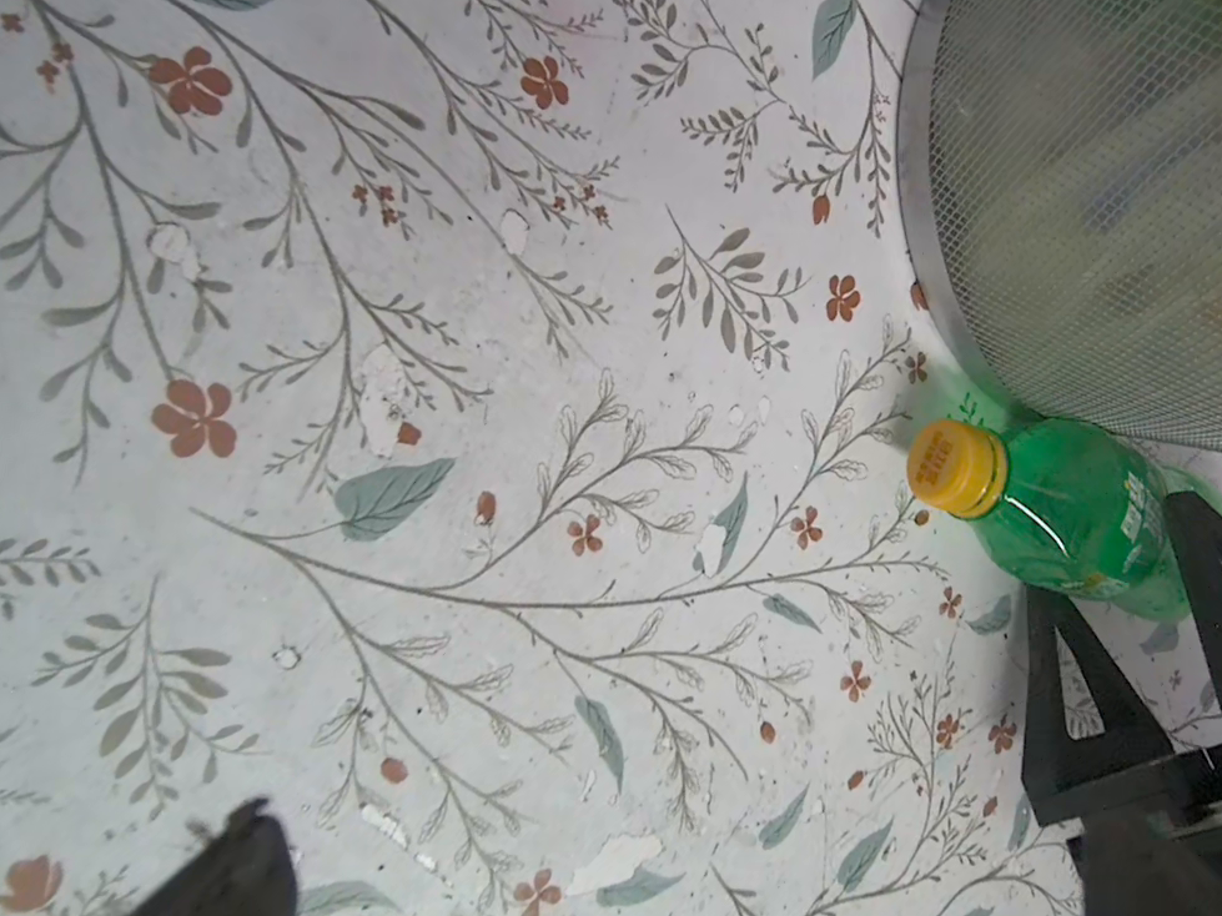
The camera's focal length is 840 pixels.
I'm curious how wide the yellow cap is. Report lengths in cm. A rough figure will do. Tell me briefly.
3 centimeters, roughly.
